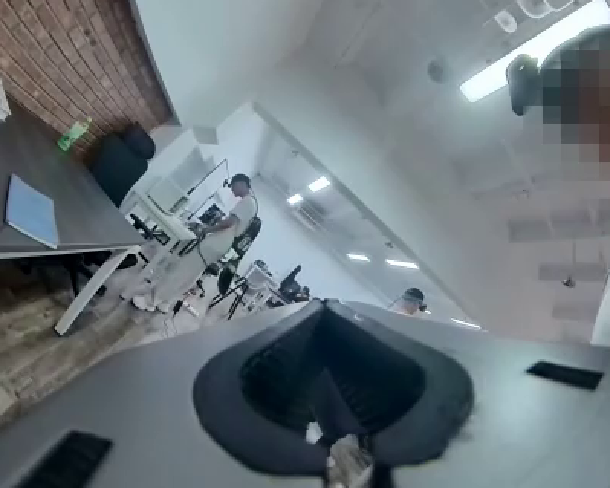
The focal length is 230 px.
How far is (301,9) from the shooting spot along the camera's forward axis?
1.336 metres

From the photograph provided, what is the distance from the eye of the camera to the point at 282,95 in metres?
1.976

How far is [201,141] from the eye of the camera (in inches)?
79.13

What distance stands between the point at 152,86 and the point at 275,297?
373.6 centimetres

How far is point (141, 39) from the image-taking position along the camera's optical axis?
0.766 metres

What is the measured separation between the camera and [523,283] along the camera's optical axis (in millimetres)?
3121

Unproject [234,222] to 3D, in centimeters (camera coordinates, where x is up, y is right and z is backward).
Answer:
(18.7, -66.1, -214.2)

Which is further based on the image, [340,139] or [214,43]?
[340,139]

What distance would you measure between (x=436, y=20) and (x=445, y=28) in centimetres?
9.5

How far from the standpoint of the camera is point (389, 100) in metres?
2.181

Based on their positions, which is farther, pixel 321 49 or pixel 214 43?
pixel 321 49

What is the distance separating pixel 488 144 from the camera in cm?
187.0

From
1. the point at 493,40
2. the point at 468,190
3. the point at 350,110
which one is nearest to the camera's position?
the point at 493,40

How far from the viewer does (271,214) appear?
524.1 cm

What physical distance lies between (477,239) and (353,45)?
2948 millimetres

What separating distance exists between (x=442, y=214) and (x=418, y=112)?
50.54 inches

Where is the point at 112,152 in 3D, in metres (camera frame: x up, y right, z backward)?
(0.520, -1.264, -1.184)

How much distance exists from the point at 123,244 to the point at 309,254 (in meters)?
4.735

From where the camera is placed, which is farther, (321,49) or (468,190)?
(468,190)

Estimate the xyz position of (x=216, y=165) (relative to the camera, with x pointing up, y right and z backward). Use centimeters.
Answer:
(104.8, -125.7, -300.7)

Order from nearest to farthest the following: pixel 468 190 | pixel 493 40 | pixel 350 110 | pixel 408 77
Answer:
pixel 493 40
pixel 408 77
pixel 350 110
pixel 468 190

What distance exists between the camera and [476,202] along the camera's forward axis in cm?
274.7

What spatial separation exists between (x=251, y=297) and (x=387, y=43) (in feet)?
13.462
